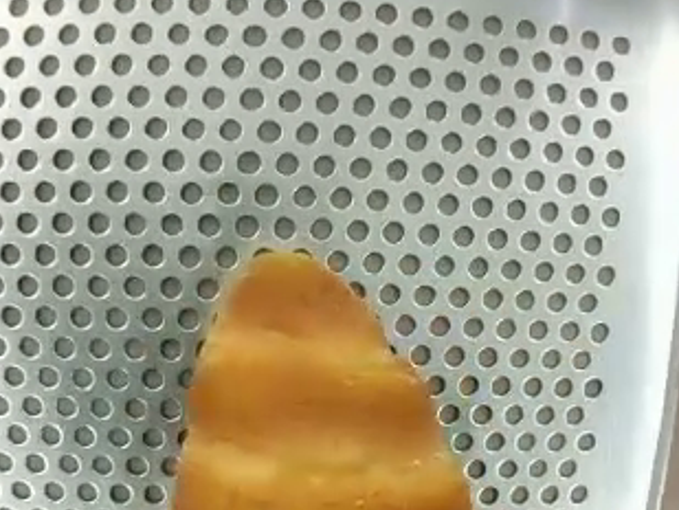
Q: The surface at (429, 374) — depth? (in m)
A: about 0.180 m
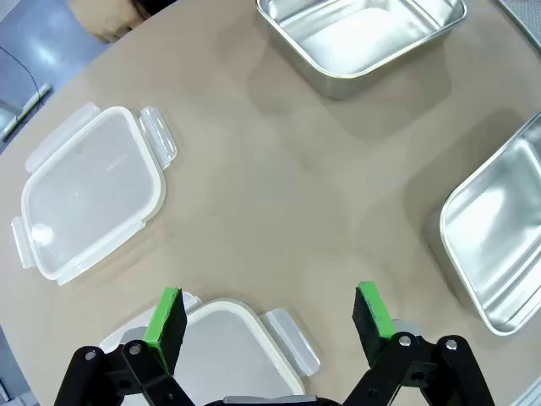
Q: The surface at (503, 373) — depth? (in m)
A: about 0.211 m
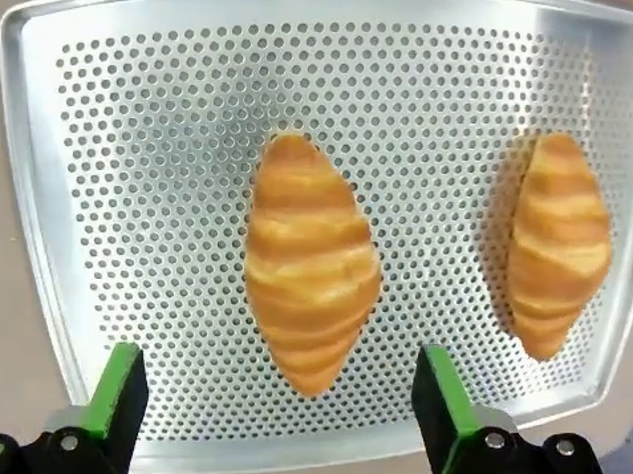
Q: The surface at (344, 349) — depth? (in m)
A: about 0.252 m
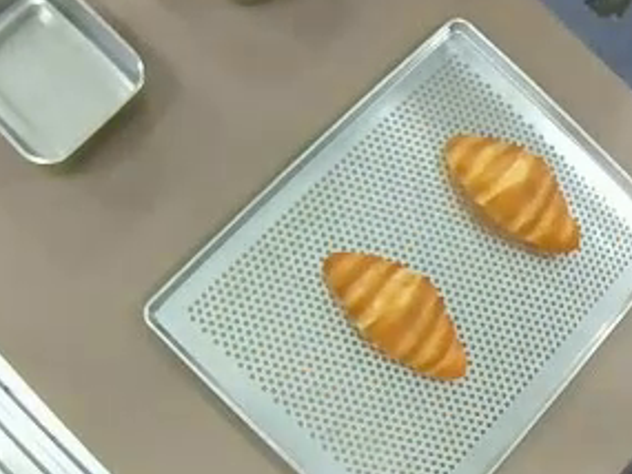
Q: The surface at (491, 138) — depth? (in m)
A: about 0.719 m
